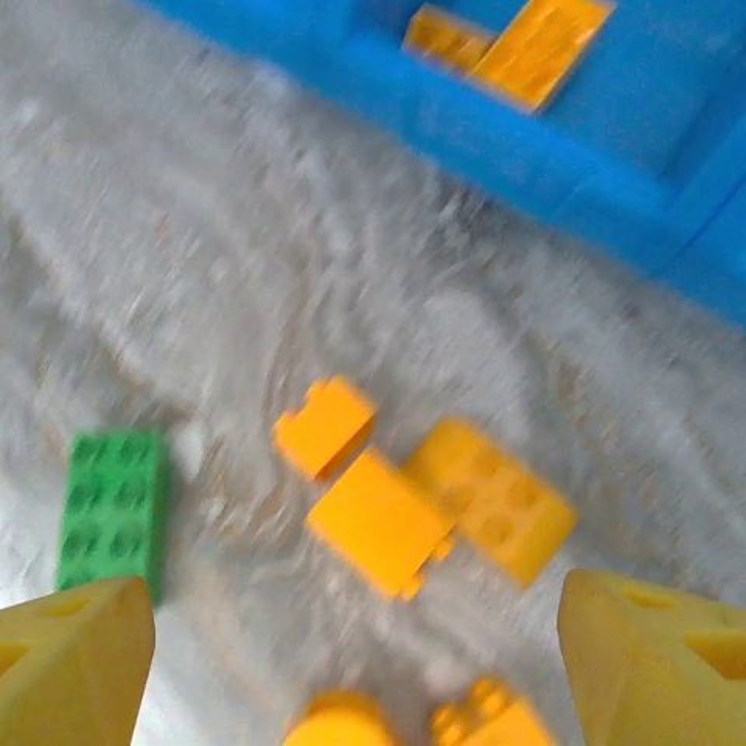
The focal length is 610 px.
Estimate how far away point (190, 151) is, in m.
0.275
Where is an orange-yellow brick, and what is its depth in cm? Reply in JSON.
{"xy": [543, 42], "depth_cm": 25.6}
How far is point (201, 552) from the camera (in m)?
0.227
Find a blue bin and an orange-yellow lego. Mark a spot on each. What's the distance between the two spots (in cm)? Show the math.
Blue bin: at (740, 109), depth ≈ 17.3 cm
Orange-yellow lego: at (319, 435), depth ≈ 20.6 cm
Gap across the image ≈ 15.7 cm
Depth gap = 20.6 - 17.3 = 3.3 cm
Distance = sqrt(gap across the image^2 + depth gap^2) = sqrt(15.7^2 + 3.3^2) = 16.0 cm
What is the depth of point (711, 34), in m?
0.282
